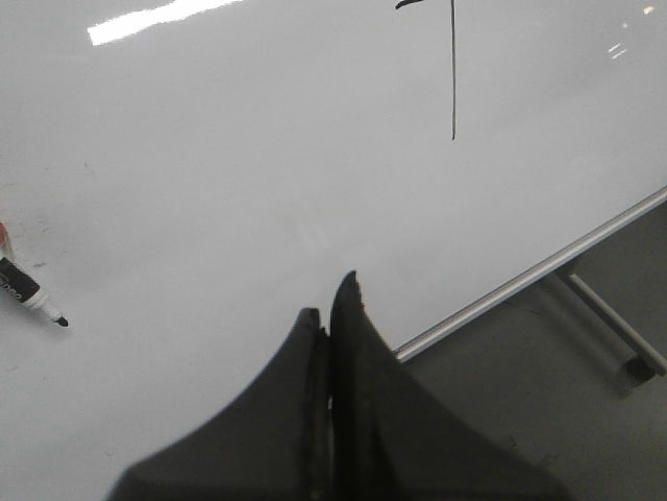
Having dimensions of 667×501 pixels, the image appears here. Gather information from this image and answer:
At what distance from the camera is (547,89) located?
0.472 metres

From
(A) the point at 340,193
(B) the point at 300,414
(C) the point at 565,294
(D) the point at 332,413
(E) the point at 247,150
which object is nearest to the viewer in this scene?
(B) the point at 300,414

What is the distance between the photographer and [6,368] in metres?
0.339

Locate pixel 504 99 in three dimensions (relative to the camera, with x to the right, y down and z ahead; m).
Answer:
(0.151, -0.113, 0.455)

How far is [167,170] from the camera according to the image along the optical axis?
0.350m

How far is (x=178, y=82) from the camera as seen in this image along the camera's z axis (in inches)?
13.29

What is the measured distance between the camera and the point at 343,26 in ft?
1.231

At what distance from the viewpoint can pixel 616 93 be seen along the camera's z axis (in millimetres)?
511

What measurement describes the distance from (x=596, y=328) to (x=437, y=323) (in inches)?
37.97

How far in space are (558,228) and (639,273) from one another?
995 mm

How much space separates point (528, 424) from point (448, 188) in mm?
886

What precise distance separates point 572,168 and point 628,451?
2.905 ft

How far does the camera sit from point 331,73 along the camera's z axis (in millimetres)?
381

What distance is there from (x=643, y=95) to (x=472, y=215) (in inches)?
9.11

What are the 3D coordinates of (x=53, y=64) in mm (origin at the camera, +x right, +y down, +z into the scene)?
(-166, -96, 305)

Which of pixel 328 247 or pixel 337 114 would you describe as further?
pixel 328 247

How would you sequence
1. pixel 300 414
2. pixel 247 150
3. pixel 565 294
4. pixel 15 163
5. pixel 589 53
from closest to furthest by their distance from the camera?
pixel 300 414
pixel 15 163
pixel 247 150
pixel 589 53
pixel 565 294

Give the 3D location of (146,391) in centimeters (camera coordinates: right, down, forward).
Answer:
(-14.1, 12.4, 38.7)

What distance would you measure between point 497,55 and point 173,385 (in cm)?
37.8

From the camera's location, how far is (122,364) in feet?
1.224

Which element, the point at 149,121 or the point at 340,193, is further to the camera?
the point at 340,193

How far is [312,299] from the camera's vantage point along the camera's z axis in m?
0.428

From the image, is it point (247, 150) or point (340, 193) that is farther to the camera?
point (340, 193)
